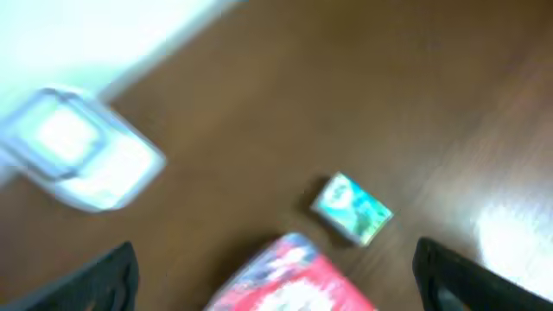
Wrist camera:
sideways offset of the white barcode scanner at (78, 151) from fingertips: Left 200 millimeters.
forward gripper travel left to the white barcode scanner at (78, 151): 183 millimeters.
